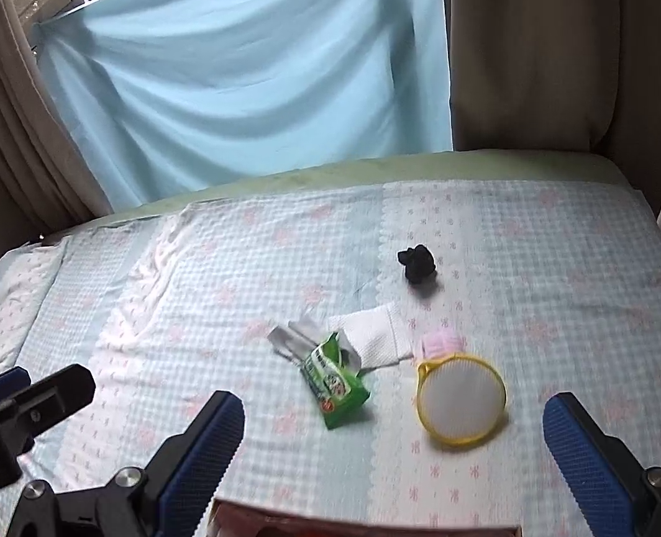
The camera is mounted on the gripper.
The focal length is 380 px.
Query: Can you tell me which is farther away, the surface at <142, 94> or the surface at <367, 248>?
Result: the surface at <142, 94>
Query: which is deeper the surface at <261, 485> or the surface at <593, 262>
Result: the surface at <593, 262>
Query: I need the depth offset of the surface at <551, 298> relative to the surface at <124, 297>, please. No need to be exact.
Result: -27 cm
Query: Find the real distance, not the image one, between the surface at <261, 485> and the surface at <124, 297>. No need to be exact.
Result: 55 cm
